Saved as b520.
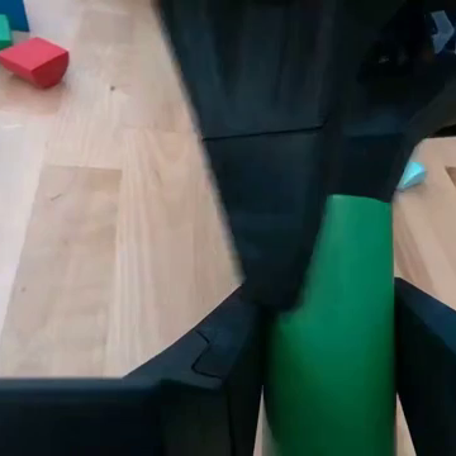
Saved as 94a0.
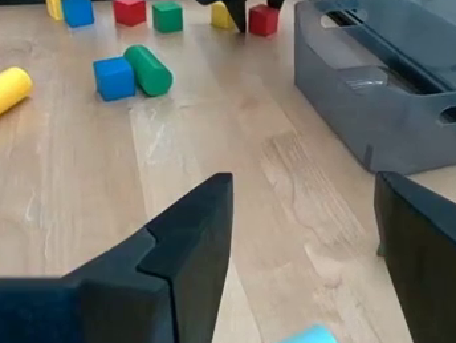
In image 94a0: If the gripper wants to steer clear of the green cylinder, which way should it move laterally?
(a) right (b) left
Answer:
a
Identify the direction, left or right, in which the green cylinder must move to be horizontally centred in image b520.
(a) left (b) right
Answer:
a
